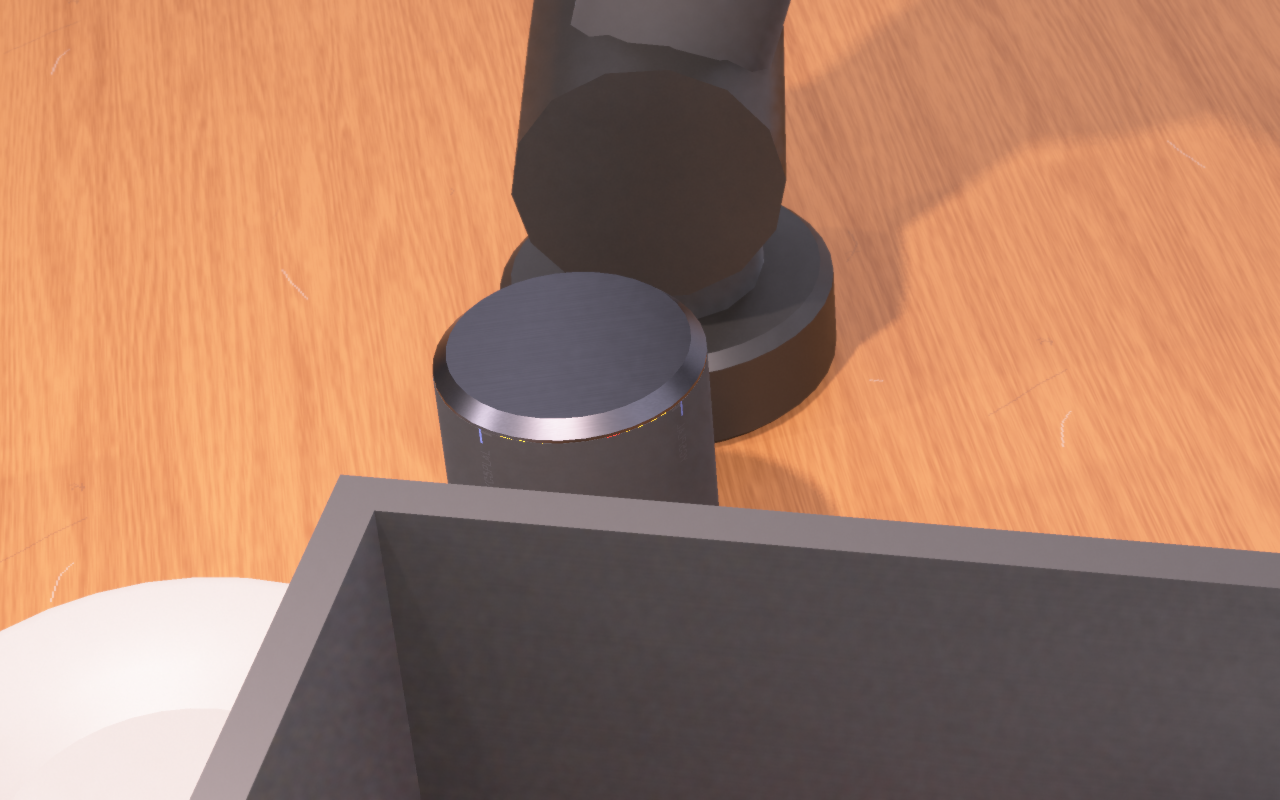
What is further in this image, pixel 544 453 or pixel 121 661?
pixel 121 661

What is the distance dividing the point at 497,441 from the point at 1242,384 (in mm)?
279

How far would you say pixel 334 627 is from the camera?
0.584 metres

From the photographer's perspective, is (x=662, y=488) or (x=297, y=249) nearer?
(x=662, y=488)

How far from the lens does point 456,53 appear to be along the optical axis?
1167 mm

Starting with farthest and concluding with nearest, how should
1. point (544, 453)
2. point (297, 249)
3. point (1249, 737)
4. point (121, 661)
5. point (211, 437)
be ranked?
point (297, 249), point (211, 437), point (121, 661), point (544, 453), point (1249, 737)

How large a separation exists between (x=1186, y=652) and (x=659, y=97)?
35.6cm

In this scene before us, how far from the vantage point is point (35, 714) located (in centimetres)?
87.6

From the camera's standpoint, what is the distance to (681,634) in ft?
1.986

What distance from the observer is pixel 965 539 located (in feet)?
1.913

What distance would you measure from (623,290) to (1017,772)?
27.1cm

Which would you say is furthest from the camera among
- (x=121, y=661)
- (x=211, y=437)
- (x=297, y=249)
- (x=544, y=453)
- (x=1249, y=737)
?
(x=297, y=249)

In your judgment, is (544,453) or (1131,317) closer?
(544,453)

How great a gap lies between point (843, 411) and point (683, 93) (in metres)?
0.134

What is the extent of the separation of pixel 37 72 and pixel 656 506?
64.2 centimetres

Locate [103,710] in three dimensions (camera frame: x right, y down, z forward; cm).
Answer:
(-15.3, 8.8, 88.1)

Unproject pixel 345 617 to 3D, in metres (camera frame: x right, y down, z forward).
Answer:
(-0.056, 0.041, 0.590)

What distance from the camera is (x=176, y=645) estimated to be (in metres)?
0.890

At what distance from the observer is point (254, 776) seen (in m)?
0.546

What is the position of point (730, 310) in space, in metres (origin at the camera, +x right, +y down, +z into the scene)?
(0.028, -0.028, 0.963)

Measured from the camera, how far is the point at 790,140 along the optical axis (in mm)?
1102

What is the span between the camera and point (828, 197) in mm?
1072

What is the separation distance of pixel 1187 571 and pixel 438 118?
0.602m
